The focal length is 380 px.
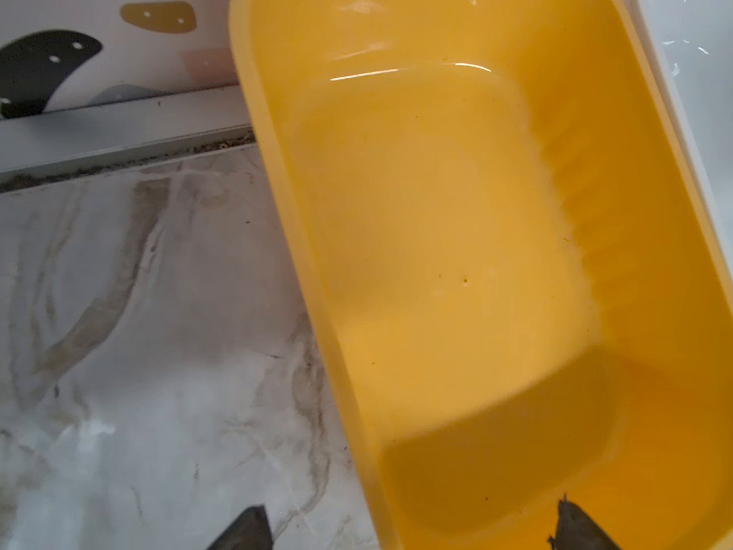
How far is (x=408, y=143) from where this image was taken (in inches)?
7.67

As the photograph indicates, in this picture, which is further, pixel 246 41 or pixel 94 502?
pixel 94 502

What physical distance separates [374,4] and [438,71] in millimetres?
48

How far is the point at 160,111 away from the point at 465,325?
0.17 meters

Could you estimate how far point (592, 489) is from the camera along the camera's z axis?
16.3 centimetres

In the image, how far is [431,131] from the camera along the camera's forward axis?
0.20 meters

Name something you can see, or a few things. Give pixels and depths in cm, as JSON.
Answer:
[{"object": "yellow box", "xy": [464, 219], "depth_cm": 19.2}]

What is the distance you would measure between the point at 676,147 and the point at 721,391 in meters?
0.09

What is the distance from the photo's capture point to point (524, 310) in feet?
0.61

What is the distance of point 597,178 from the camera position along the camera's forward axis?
174 millimetres

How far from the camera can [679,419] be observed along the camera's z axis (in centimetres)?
15.2

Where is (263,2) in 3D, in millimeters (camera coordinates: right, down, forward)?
(-32, -82, 136)

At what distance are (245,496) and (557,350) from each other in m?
0.16

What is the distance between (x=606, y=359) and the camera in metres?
0.19

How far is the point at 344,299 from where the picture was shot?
0.564 ft

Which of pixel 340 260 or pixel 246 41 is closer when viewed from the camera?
pixel 246 41

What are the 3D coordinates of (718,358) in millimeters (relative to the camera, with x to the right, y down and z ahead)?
(143, 31, 136)

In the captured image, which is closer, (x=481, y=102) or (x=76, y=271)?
(x=76, y=271)
